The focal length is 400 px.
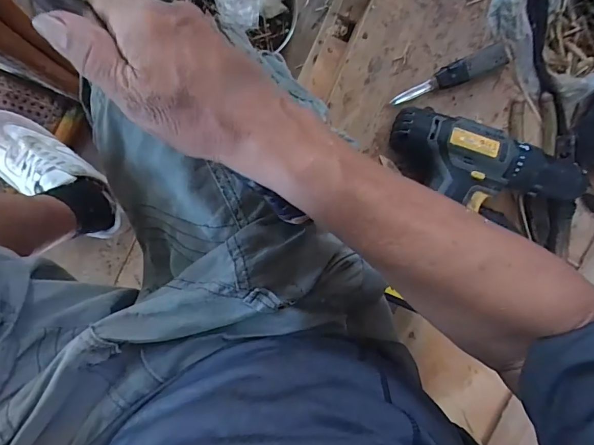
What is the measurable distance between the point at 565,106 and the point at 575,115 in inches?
0.95

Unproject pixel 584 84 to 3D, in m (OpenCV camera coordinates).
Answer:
(0.312, -0.150, 0.439)

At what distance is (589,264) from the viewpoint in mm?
489

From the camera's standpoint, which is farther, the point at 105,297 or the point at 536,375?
the point at 105,297

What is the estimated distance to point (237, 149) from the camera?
204mm

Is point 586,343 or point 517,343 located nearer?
point 586,343

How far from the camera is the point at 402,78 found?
0.44 metres

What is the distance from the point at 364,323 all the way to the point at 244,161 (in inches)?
7.85

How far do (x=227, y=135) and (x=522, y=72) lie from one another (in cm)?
39.7

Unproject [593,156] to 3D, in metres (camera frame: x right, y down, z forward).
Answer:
(0.330, -0.073, 0.449)

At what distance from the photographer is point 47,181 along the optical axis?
584 mm

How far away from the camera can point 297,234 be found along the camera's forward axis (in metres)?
0.31

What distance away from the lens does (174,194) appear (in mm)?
308

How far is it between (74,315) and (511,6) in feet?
1.72

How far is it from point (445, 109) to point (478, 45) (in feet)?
0.25

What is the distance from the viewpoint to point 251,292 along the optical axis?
0.993 ft

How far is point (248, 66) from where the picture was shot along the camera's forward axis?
21.5cm

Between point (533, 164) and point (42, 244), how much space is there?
1.859ft

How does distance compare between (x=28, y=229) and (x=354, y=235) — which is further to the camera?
(x=28, y=229)

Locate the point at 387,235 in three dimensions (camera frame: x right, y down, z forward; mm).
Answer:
(50, 7, 221)

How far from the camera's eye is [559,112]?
454 millimetres

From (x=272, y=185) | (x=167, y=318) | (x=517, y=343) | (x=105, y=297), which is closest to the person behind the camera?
(x=272, y=185)

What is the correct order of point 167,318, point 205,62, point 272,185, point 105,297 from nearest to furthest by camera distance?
point 205,62 < point 272,185 < point 167,318 < point 105,297
